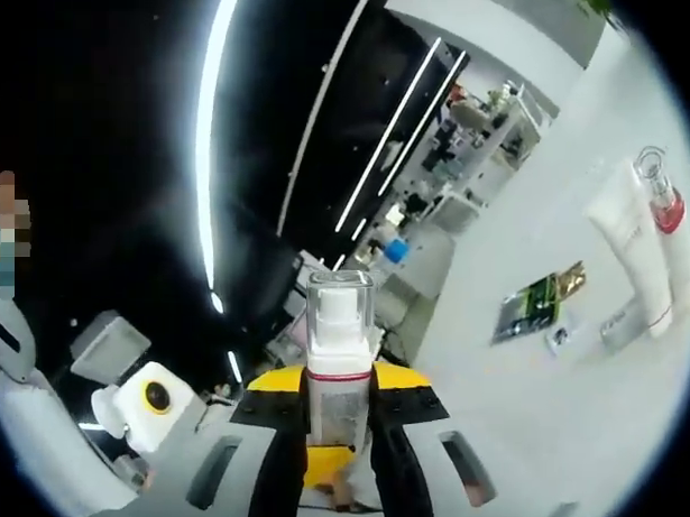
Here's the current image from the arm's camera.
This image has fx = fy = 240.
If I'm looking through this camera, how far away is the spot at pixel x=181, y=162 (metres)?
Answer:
1.63 m
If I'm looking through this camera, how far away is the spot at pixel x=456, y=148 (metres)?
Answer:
3.81 m
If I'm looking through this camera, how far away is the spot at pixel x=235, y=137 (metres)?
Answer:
2.05 m
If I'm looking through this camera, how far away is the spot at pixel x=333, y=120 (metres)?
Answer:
3.14 m
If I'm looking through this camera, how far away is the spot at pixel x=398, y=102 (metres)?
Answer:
3.89 m
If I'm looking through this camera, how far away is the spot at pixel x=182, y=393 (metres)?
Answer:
0.13 m
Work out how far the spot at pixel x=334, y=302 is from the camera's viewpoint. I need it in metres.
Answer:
0.09 m
